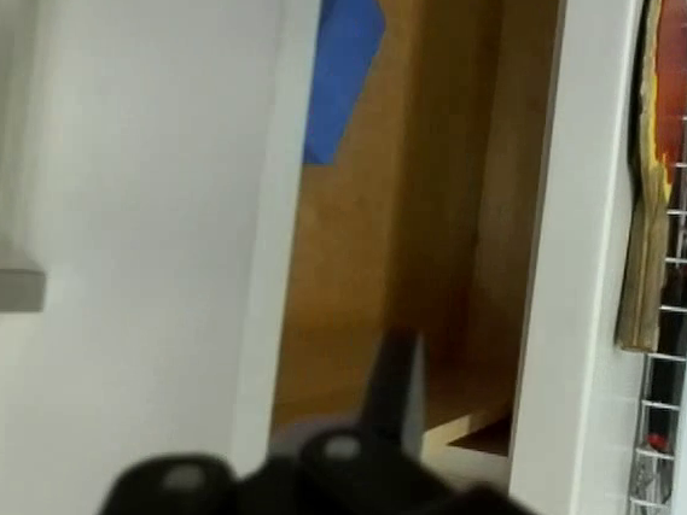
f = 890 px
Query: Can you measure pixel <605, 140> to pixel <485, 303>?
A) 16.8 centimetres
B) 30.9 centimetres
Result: B
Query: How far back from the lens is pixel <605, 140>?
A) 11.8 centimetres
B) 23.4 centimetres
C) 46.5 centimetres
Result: C
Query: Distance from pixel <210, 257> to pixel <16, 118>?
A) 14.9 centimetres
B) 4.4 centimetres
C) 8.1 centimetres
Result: C
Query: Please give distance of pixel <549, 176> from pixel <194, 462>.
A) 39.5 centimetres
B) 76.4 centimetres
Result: A
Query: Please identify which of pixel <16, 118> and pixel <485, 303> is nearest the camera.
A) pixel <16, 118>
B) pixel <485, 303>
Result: A
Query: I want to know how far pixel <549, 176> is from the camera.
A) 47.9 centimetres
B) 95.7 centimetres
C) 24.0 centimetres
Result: A
